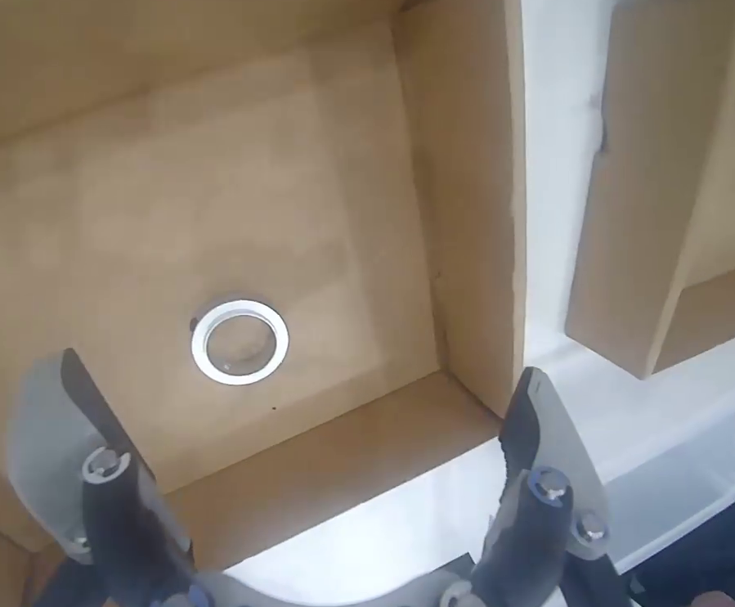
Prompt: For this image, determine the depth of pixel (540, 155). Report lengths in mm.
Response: 244 mm from the camera.

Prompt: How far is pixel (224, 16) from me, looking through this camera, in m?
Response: Somewhere near 0.134 m.

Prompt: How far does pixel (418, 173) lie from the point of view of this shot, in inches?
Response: Looks like 8.3 in.

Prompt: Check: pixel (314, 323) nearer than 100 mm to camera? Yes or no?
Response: No

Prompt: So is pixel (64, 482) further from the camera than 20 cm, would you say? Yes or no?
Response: No

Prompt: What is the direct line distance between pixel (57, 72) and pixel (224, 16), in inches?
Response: Around 2.2 in.

